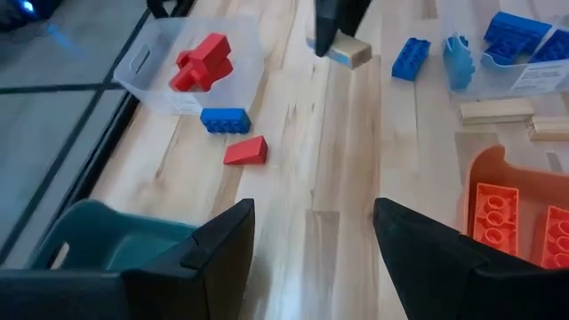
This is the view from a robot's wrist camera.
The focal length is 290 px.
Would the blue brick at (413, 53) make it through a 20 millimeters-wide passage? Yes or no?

no

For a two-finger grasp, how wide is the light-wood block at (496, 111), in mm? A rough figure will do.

28

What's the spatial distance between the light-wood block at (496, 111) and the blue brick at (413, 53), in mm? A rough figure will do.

134

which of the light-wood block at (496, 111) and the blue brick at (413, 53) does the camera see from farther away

blue brick

